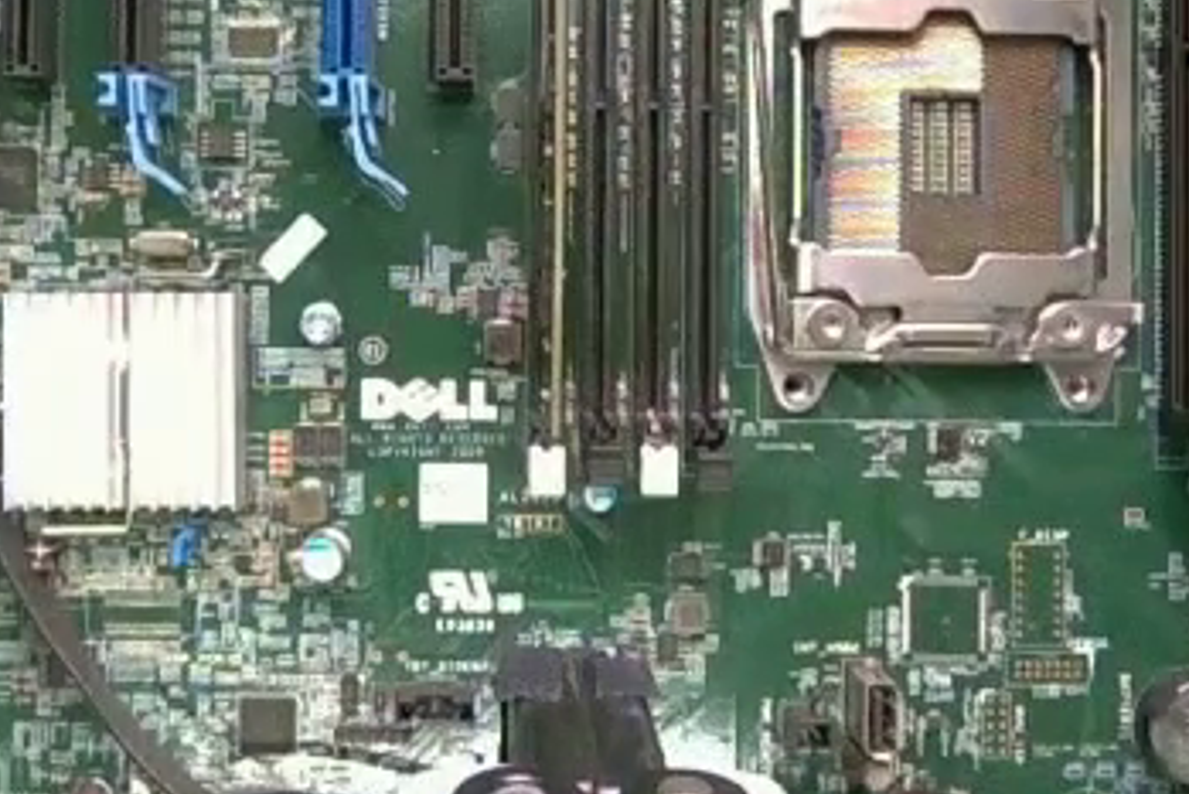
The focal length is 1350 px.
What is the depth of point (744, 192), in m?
0.262
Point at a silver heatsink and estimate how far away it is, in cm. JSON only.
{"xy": [127, 393], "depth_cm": 25.3}
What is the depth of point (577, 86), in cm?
26.2
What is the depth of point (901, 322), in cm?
25.9
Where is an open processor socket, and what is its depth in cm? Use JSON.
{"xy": [945, 144], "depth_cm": 26.3}
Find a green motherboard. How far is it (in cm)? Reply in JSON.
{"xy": [448, 373], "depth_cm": 26.3}
